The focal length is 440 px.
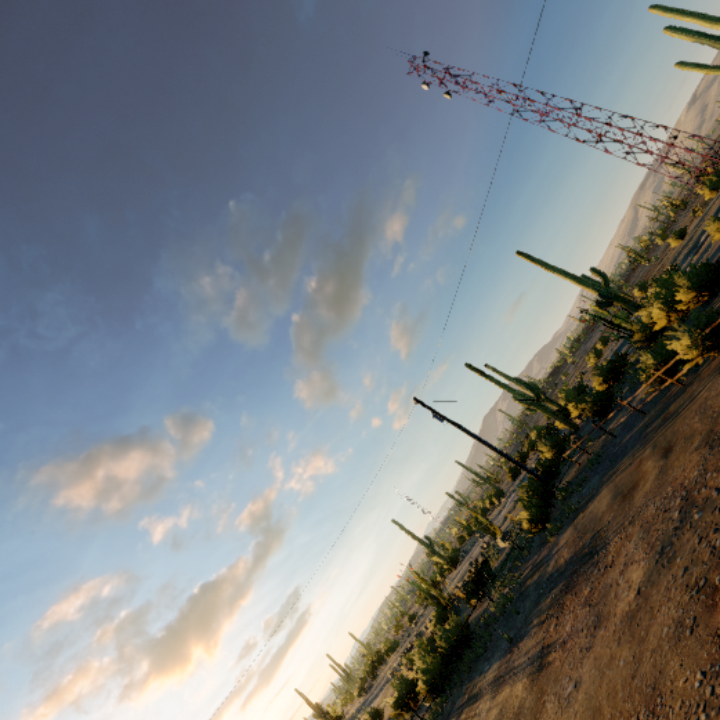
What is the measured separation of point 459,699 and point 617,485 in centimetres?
949

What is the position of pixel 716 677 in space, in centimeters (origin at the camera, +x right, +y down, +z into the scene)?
(403, 359, 472)

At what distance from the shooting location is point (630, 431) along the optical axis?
16667mm

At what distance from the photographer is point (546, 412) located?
1202 inches

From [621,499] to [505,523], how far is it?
26.6 m

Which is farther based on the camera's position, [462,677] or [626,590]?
[462,677]

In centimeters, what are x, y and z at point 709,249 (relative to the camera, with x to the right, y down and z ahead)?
(2187, -680, 2717)

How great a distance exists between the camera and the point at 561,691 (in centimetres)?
819

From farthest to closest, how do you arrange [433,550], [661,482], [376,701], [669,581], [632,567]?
[433,550]
[376,701]
[661,482]
[632,567]
[669,581]

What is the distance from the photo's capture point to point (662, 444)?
12409mm

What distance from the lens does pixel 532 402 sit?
30867 mm

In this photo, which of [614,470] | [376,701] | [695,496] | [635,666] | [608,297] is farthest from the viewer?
[376,701]

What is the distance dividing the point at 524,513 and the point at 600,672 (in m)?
13.6

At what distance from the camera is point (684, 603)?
614cm

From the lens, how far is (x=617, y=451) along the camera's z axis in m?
16.8

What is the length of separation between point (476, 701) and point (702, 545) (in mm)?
10319

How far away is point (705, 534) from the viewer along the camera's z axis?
22.6 ft

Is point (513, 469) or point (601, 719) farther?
point (513, 469)

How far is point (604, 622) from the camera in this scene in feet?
27.3

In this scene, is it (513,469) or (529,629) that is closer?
(529,629)

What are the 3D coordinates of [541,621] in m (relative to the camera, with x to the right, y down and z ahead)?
(5.26, 7.56, 12.29)

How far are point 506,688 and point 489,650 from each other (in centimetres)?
453

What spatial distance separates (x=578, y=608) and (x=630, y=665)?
4019 mm
